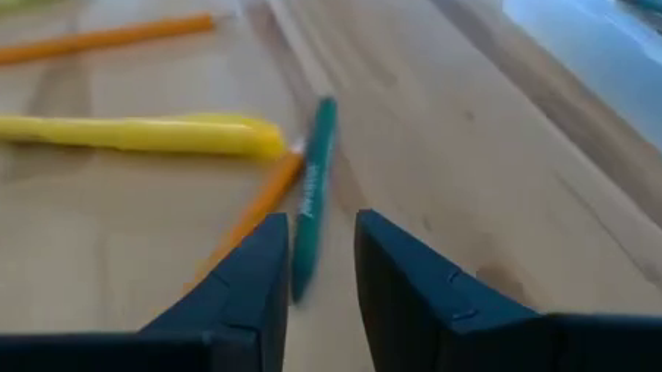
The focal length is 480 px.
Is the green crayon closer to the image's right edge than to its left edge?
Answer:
no
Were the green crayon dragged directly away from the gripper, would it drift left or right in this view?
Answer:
left
